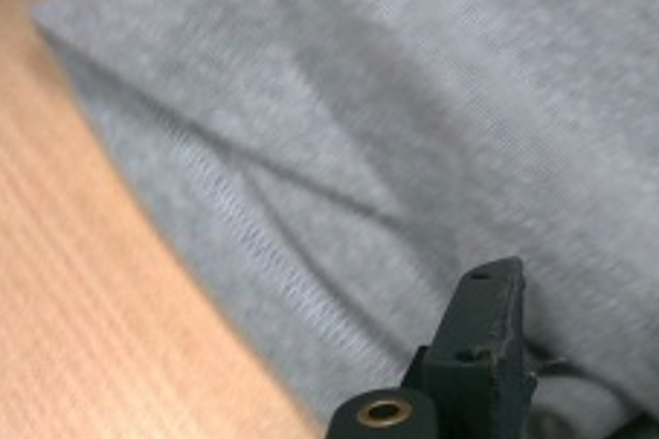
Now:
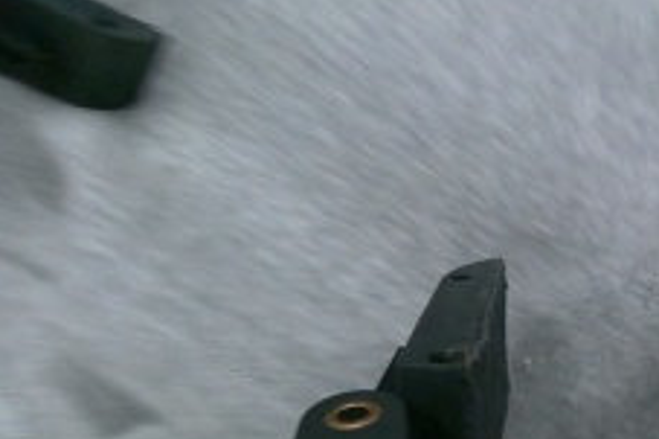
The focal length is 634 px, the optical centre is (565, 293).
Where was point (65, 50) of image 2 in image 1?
moved
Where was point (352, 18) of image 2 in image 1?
out of view
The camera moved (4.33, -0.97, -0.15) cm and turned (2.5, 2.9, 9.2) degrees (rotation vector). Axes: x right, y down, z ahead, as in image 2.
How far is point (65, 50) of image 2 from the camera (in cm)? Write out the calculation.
Match in image 1: it moved, so can't triangulate
Estimated depth: about 11.2 cm
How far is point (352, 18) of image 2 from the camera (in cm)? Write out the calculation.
Match in image 1: out of view, so can't triangulate
Estimated depth: about 16.1 cm
